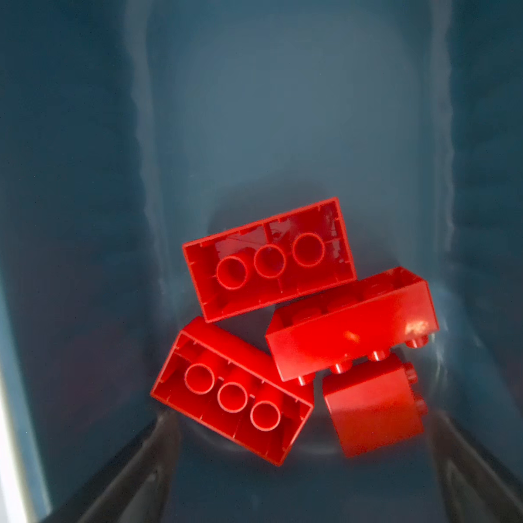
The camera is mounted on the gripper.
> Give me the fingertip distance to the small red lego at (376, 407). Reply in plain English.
Straight-line range from the fingertips to the small red lego at (376, 407): 2.1 in.
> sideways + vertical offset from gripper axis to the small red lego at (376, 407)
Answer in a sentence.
In the gripper's own frame, pointing the fingers straight at the small red lego at (376, 407) calls for a shift of 1.3 in right and 1.1 in down.
